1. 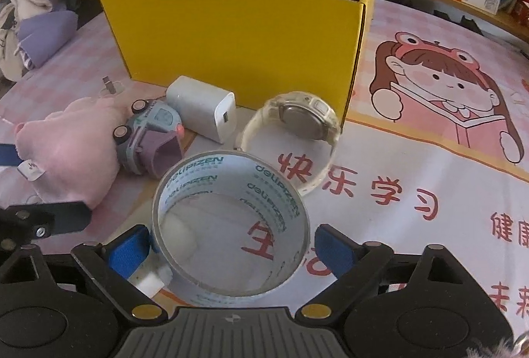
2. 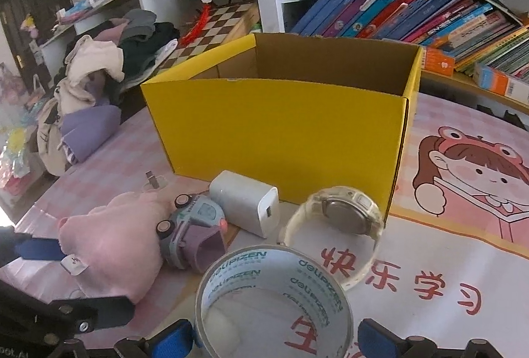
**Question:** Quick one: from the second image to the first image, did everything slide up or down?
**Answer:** up

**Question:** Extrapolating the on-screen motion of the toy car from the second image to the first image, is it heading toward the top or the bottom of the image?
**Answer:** the top

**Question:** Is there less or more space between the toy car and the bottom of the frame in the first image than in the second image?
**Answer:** more

